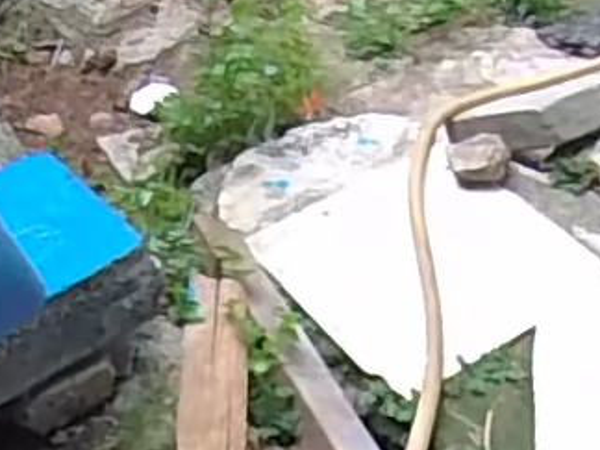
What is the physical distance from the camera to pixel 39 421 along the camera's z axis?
3.029ft

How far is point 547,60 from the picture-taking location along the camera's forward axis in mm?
1535

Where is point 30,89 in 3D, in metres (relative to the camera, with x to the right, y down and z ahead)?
(-0.394, -0.197, 1.522)

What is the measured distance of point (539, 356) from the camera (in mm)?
1025

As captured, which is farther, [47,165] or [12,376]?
[47,165]

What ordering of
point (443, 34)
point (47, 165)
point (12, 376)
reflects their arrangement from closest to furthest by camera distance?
1. point (12, 376)
2. point (47, 165)
3. point (443, 34)

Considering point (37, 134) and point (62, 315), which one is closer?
point (62, 315)

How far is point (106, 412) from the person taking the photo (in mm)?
956

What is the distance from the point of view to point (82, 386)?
0.931m

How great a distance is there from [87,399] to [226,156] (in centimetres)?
48.2

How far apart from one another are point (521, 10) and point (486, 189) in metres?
0.564

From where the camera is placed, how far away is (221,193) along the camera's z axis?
1.238 meters

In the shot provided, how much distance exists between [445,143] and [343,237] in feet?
0.645

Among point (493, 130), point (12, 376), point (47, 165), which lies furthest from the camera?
point (493, 130)

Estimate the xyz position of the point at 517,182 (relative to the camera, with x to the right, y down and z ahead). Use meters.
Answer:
(0.244, -0.049, 1.202)

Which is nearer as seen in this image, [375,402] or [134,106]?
[375,402]

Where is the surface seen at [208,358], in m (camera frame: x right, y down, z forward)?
(-0.086, 0.123, 0.992)

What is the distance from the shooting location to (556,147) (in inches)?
47.97

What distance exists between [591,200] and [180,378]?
498 mm

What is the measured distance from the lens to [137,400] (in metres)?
0.962

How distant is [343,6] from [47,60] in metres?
0.470

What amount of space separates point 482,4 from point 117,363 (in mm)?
955

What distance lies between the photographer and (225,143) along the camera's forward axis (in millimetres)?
1334
